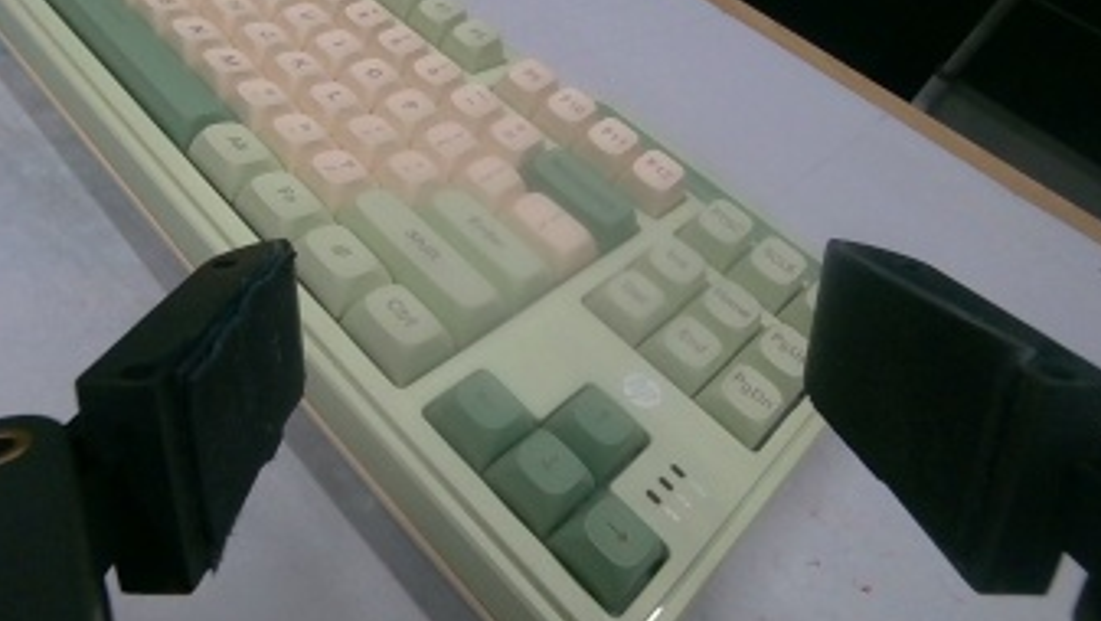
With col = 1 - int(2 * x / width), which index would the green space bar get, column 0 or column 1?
column 1
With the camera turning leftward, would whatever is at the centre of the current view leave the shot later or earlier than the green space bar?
earlier
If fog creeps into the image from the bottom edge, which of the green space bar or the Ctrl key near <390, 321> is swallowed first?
the Ctrl key
